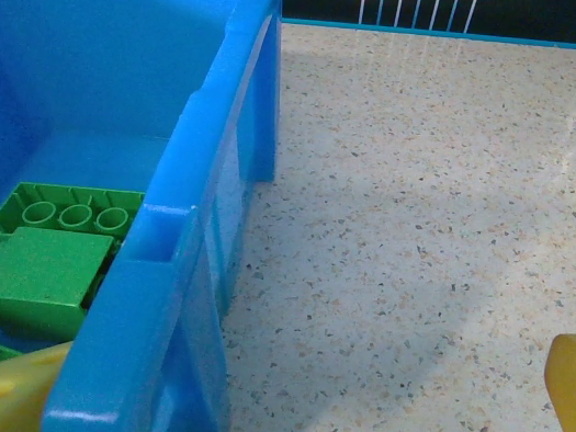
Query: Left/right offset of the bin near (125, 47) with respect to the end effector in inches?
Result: Left by 4.2 inches.
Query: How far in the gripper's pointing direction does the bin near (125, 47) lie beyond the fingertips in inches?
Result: Around 6.4 inches.
